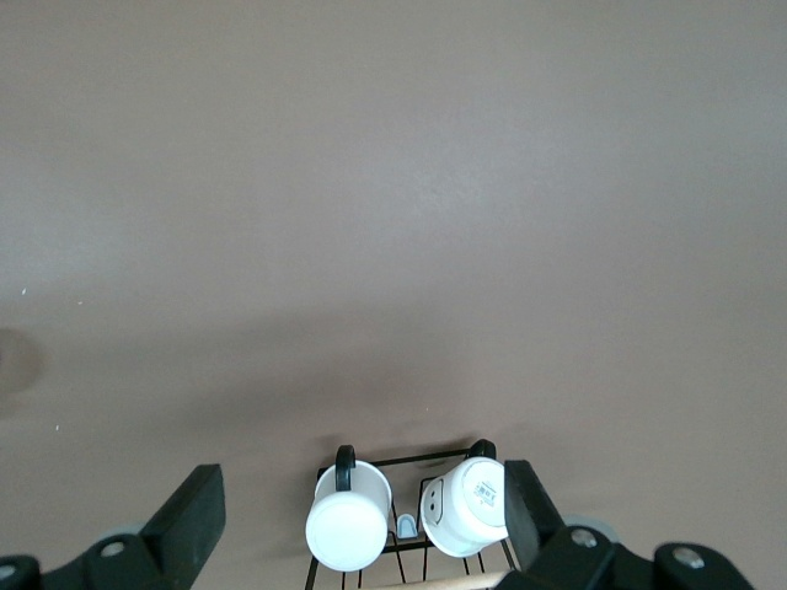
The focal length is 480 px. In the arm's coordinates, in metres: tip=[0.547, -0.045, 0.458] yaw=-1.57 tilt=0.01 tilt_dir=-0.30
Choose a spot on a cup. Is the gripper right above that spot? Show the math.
Cup: at (348, 515)
Spot straight below the gripper: (383, 305)
Offset right in the image: about -0.037 m
Offset up in the image: about -0.201 m
Image right, in the arm's axes = (cos(yaw), sin(yaw)) = (cos(-1.57), sin(-1.57)) = (0.001, -1.000)
Image up, in the arm's axes = (-sin(yaw), cos(yaw)) = (1.000, 0.001)
Move = offset right * image right + offset up * image up = -0.037 * (0.001, -1.000) + (-0.201) * (1.000, 0.001) = (-0.201, 0.037) m
Goal = tip + move = (0.547, -0.045) + (-0.201, 0.037) = (0.346, -0.008) m
Distance to move = sqrt((-0.201)^2 + 0.037^2) = 0.204 m
Lined up (within 0.02 m)? 0.204 >= 0.02, so no
